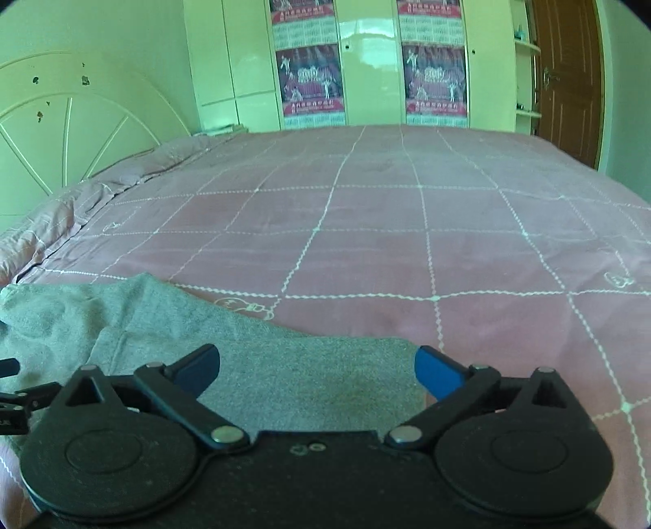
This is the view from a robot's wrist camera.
Prompt: what depth is the point at 275,163 at
Response: 29.0 inches.

Prompt: i need the depth for the pink checked bedspread at 366,228
Response: 16.1 inches.

Prompt: Who is nearer to the camera, the point at 470,132 or the point at 553,298?
Response: The point at 553,298.

